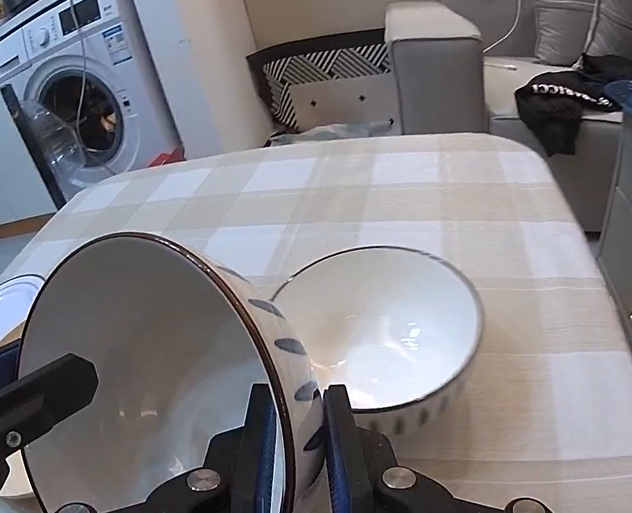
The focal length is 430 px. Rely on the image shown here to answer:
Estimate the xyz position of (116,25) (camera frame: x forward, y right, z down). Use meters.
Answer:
(0.945, -0.532, -0.649)

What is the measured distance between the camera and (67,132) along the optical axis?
1005 mm

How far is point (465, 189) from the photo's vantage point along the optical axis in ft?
1.347

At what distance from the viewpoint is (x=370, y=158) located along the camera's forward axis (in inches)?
19.53

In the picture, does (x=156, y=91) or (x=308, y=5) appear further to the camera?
(x=308, y=5)

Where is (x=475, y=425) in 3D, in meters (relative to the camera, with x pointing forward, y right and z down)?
(0.216, 0.092, 0.094)

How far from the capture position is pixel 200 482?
0.236ft

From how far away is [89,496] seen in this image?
0.124 m

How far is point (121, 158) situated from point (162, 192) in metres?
0.824

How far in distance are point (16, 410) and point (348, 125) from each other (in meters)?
1.614

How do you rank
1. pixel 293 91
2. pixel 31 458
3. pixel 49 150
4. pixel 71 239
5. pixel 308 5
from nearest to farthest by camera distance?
pixel 31 458, pixel 71 239, pixel 49 150, pixel 308 5, pixel 293 91

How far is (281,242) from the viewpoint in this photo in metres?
0.394

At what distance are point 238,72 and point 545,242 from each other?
4.185ft

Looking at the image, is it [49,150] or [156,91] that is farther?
[156,91]

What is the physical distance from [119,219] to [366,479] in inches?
20.18

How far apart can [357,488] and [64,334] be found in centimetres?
11.7

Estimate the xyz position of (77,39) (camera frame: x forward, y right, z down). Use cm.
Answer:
(96.4, -66.6, -64.5)

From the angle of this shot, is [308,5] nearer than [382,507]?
No

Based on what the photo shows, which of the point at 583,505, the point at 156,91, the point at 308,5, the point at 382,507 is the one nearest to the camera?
the point at 382,507

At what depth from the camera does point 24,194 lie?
149.4 cm

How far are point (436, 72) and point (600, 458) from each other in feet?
2.433

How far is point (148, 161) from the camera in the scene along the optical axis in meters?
1.220

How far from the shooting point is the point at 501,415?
0.217 meters
